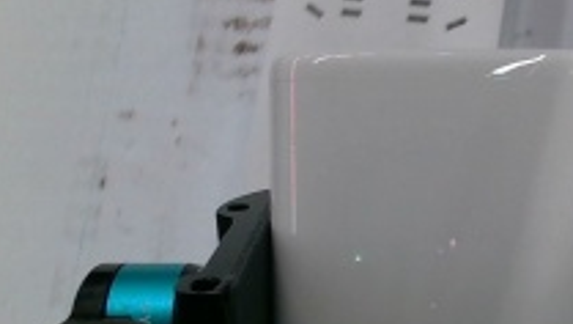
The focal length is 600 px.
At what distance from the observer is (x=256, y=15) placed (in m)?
0.271

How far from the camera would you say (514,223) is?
0.082 meters

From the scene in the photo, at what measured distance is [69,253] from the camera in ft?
0.894

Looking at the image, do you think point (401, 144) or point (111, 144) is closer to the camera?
point (401, 144)

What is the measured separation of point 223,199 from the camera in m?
0.257

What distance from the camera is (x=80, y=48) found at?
293 mm

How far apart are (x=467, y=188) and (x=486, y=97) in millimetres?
13

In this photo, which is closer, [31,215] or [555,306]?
[555,306]

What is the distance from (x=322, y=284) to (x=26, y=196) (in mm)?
232

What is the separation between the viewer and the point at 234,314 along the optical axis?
7.4cm

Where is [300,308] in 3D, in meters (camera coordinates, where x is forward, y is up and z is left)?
(0.088, -0.022, -0.002)

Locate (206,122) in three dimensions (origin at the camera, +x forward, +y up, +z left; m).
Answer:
(0.267, 0.016, 0.033)

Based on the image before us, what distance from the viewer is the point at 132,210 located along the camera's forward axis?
268mm

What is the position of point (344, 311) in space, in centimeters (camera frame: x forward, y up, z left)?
(8.6, -2.2, -0.9)

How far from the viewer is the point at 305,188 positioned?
88 millimetres

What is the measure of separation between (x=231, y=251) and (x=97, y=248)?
201mm

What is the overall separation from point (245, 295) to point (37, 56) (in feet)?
0.832

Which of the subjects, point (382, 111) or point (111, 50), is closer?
point (382, 111)

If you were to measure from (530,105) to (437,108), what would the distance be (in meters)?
0.013

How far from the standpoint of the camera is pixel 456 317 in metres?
0.083

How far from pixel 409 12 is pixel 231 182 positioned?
100 millimetres
